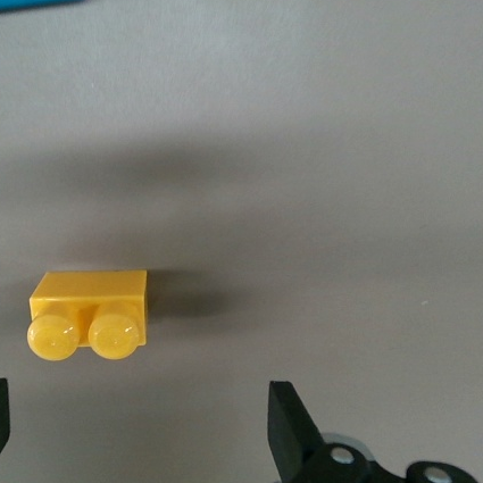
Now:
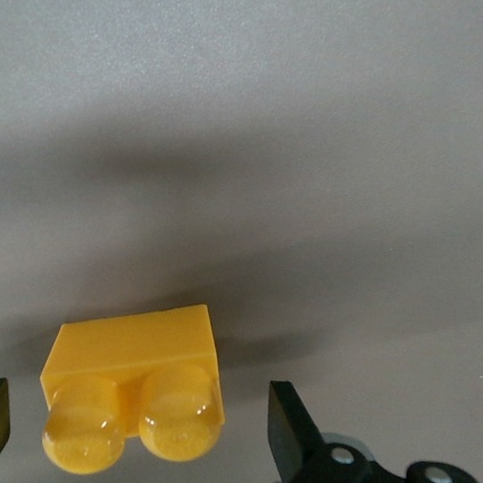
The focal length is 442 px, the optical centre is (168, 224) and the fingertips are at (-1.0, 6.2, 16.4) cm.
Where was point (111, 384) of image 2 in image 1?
[75, 309]
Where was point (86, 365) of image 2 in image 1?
[60, 296]
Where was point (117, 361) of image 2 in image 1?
[80, 295]
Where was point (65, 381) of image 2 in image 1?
[45, 303]
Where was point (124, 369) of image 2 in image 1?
[83, 300]
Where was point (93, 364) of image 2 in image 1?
[64, 295]
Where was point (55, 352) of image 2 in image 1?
[40, 287]
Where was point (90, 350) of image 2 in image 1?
[63, 288]
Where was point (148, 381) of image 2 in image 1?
[98, 309]
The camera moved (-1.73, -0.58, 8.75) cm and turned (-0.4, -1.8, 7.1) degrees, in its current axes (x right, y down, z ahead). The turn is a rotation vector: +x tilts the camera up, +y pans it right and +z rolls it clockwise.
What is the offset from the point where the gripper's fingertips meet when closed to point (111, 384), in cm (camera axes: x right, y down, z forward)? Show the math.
In image 1: (75, 309)
Lens distortion: small
Without the rotation = (75, 309) rotated by (0.4, 1.8, -7.1) degrees = (100, 315)
Parallax in y = 315 - 384 = -69 px
Pixels from centre = 315 - 224 = 91 px
Depth = (focal length · move down - pixels from centre · move ahead) / parallax = (442 · (-0.58) - 91 · 8.75) / (-69) = (-256.36 - 796.25) / (-69) = -1052.61 / (-69) = 15.3 cm
Right of the camera = (x - centre x) · depth / focal length = (111 - 168) · 15.3 / 442 = -2.0 cm
Down from the camera = (y - centre y) · depth / focal length = (384 - 224) · 15.3 / 442 = 5.5 cm
Offset = (right, down, depth) - fingertips = (-2.0, 5.5, 15.3) - (-1.0, 6.2, 16.4) = (-1.0, -0.7, -1.1) cm
If I closed now, would that point be between the fingertips? yes
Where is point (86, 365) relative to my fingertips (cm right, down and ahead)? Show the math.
In image 1: (60, 296)
Lens distortion: small
Without the rotation = (60, 296) rotated by (0.4, 1.8, -7.1) degrees = (84, 304)
Parallax in y = 304 - 365 = -61 px
Pixels from centre = 304 - 224 = 80 px
Depth = (focal length · move down - pixels from centre · move ahead) / parallax = (442 · (-0.58) - 80 · 8.75) / (-61) = (-256.36 - 700) / (-61) = -956.36 / (-61) = 15.7 cm
Right of the camera = (x - centre x) · depth / focal length = (86 - 168) · 15.7 / 442 = -2.9 cm
Down from the camera = (y - centre y) · depth / focal length = (365 - 224) · 15.7 / 442 = 5.0 cm
Offset = (right, down, depth) - fingertips = (-2.9, 5.0, 15.7) - (-1.0, 6.2, 16.4) = (-1.9, -1.2, -0.7) cm
If I closed now, would that point be between the fingertips? maybe
